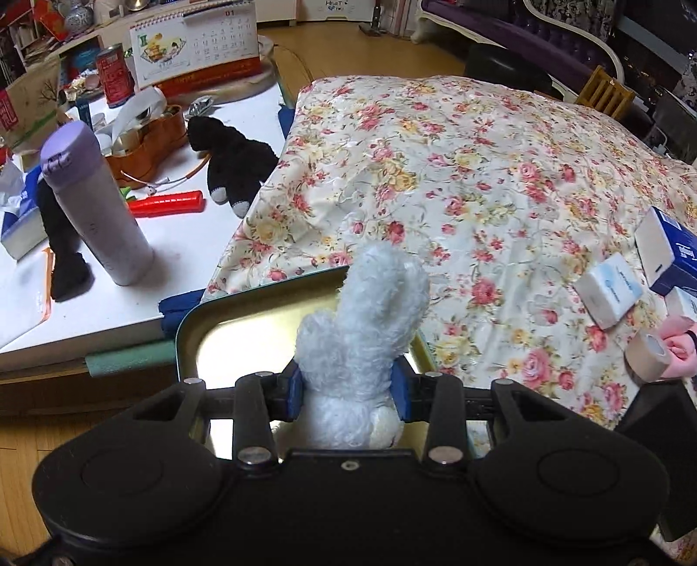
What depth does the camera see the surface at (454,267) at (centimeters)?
26 centimeters
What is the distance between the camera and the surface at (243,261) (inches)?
11 inches
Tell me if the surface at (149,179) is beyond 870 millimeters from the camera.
no
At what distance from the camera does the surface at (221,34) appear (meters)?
0.42 meters
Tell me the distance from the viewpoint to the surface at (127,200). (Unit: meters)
0.35 meters
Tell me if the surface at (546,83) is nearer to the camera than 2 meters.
yes
